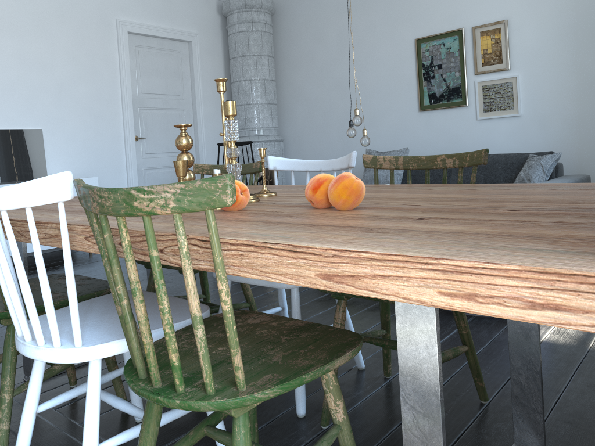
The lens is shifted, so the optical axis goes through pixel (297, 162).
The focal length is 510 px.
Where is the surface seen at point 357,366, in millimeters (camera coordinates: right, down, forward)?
(231, 785, 1967)

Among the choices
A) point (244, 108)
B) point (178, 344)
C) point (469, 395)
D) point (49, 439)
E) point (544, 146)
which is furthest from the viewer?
point (244, 108)

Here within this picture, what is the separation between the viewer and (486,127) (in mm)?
5280

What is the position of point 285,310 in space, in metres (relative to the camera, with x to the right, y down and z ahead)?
(-0.05, 0.63, 2.16)

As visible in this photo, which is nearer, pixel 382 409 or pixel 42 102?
pixel 382 409

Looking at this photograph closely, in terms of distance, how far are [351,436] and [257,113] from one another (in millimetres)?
5706

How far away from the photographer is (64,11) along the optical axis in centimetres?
534

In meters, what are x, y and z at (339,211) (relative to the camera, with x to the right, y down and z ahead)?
(0.10, 0.11, 1.17)

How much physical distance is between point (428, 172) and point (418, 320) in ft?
3.12

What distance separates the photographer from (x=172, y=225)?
3.50ft

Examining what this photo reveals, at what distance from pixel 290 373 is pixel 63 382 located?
149cm

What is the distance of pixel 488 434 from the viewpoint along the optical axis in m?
1.48

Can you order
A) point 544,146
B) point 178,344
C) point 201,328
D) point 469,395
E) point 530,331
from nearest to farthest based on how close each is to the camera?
point 201,328, point 178,344, point 530,331, point 469,395, point 544,146

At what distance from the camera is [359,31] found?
6.20 m

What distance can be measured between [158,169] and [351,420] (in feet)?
16.5

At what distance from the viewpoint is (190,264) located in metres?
0.84

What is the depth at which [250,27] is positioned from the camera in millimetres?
6629

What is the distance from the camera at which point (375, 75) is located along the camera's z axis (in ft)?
20.0

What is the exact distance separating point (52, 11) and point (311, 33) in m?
3.05

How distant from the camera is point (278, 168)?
2199 millimetres

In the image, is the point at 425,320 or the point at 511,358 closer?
the point at 425,320

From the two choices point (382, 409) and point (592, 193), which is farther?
point (382, 409)

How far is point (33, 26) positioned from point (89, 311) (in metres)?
4.55
